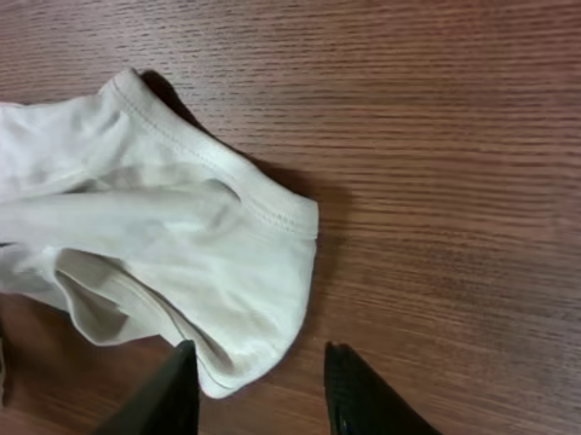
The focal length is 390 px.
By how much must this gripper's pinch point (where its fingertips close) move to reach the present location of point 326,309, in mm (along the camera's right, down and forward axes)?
(20, 6, 78)

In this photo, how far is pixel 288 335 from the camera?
0.174 meters

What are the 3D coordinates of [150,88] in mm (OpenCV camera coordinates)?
(-63, -58, 172)

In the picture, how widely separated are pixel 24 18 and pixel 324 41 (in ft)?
0.502

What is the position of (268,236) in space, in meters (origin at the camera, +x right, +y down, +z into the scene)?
(-0.009, 0.008, 0.160)

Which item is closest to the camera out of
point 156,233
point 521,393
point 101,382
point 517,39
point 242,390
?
point 517,39

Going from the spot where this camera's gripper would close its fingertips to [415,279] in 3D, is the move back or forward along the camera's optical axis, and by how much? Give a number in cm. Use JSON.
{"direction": "forward", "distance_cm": 6.2}

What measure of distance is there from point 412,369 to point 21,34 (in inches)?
9.59

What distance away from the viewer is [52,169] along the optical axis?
0.203 meters

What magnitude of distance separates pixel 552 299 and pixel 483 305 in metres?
0.022

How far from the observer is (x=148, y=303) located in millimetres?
196

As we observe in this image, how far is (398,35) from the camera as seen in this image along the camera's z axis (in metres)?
0.135

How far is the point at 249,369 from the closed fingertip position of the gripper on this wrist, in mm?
98

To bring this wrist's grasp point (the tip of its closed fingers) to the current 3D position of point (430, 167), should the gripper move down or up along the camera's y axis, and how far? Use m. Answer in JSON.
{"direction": "up", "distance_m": 0.053}

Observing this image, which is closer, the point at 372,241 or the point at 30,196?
the point at 372,241

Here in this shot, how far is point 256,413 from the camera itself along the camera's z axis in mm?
204

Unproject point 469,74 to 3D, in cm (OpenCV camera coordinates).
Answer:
(5.9, -4.7, 13.2)

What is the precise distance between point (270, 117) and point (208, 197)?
4.3cm

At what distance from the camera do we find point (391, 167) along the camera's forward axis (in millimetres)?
148

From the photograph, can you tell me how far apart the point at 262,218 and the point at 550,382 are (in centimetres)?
12.5

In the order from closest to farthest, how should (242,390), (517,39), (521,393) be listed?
(517,39)
(521,393)
(242,390)

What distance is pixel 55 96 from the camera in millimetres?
191

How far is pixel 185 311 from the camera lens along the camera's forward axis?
191 mm

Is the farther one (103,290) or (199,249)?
(103,290)

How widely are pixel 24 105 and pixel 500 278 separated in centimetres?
23.7

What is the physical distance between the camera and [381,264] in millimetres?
159

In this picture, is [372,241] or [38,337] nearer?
[372,241]
